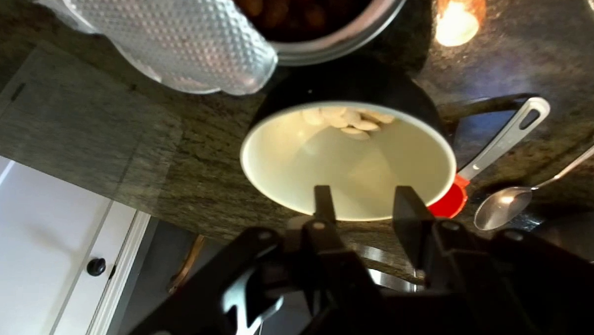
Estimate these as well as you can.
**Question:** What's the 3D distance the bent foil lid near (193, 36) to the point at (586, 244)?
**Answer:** Approx. 31.7 cm.

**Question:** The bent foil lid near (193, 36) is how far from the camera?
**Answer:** Approx. 13.0 cm.

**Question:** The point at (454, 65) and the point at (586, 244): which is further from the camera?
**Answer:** The point at (586, 244).

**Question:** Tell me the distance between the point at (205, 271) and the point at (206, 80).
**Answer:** Approx. 8.1 cm.

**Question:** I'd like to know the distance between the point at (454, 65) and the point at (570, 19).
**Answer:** Approx. 5.4 cm.

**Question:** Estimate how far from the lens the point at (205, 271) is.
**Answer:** Approx. 10.0 cm.

